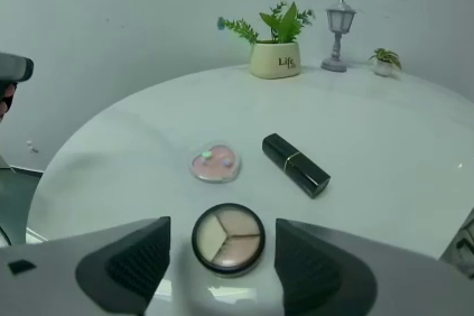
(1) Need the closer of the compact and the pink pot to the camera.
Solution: the compact
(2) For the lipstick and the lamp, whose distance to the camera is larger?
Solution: the lamp
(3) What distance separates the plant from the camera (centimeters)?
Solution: 35.2 cm
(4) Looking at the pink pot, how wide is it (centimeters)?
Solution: 5.0 cm
